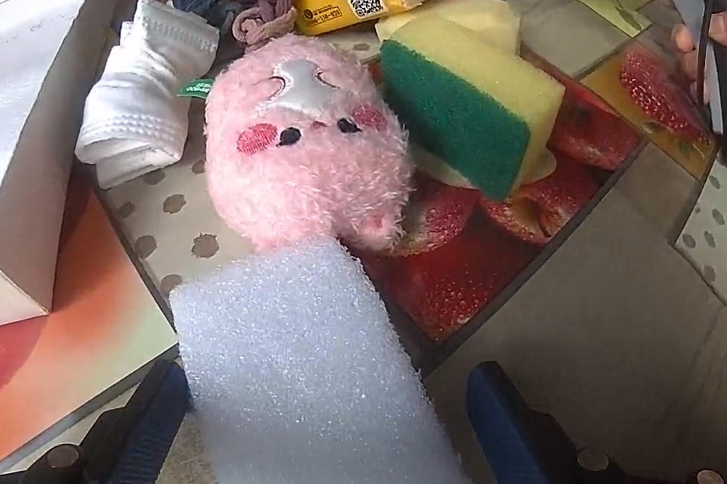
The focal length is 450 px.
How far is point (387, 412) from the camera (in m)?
0.098
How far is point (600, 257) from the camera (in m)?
0.139
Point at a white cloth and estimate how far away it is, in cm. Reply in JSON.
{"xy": [133, 131], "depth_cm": 14.0}
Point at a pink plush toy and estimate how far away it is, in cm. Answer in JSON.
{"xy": [307, 154], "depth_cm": 11.5}
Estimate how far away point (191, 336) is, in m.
0.113
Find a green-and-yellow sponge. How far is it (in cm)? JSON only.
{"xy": [470, 101], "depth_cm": 12.5}
